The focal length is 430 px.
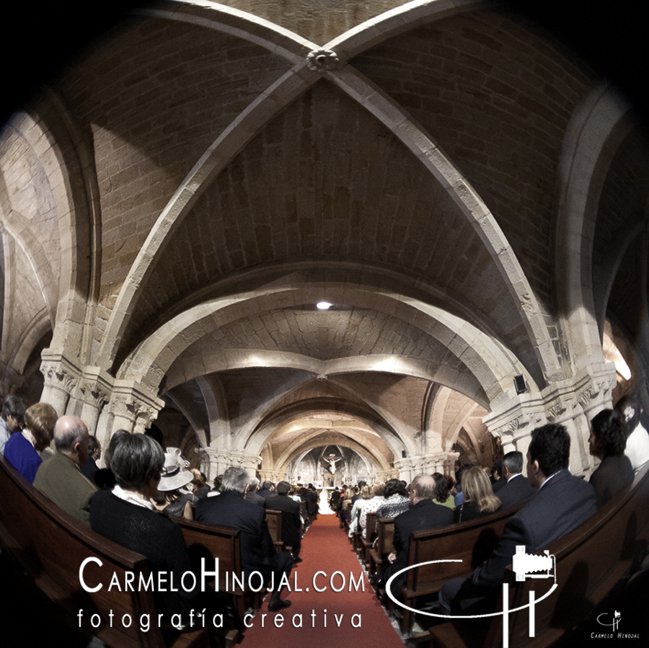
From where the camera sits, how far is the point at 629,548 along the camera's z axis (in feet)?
4.47

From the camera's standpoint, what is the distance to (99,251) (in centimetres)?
416

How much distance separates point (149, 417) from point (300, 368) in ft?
16.7

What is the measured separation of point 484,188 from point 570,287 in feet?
6.65

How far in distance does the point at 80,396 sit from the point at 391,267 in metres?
4.12

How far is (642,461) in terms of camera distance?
154cm

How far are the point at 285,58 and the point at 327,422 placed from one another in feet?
48.6

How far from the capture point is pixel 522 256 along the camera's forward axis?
4.41m

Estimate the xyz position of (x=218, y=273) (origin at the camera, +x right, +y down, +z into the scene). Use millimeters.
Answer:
(-1457, -696, 5984)

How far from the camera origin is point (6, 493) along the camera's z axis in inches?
50.4

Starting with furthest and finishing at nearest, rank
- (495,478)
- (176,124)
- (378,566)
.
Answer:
1. (176,124)
2. (495,478)
3. (378,566)

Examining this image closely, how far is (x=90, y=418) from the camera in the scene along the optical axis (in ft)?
10.7

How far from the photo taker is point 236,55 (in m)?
4.08

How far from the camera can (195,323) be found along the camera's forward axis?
5805 millimetres

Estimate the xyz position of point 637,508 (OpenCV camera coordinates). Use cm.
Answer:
(99, 59, 138)

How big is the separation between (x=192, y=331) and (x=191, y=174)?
208 centimetres

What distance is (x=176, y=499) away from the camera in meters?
3.03

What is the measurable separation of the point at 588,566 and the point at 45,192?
2.92 meters

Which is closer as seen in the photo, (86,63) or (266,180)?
(86,63)

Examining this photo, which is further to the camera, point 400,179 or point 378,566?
point 400,179

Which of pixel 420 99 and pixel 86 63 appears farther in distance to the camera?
pixel 420 99

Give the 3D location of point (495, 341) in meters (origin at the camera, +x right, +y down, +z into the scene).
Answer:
(1.94, 0.20, 4.91)

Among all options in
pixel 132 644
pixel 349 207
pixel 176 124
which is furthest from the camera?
pixel 349 207
